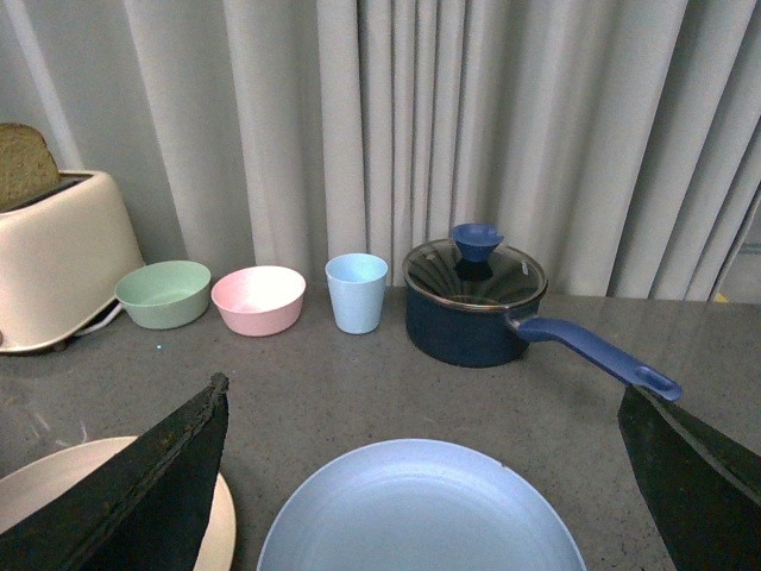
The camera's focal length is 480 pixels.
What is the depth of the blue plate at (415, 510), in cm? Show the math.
Real size ≈ 20.0 cm
Edge pixels: (284, 504), (549, 504)
Apparent size = 549 - 284 = 265 px
Depth = focal length · real size / apparent size = 480 · 20.0 / 265 = 36.2 cm
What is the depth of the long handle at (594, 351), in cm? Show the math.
Real size ≈ 16.5 cm
Edge pixels: (521, 319), (682, 390)
Apparent size = √((682 - 521)² + (390 - 319)²) = 176 px
Depth = focal length · real size / apparent size = 480 · 16.5 / 176 = 45.0 cm
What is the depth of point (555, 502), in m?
0.39
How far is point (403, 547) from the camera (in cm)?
35.2
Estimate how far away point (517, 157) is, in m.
0.61
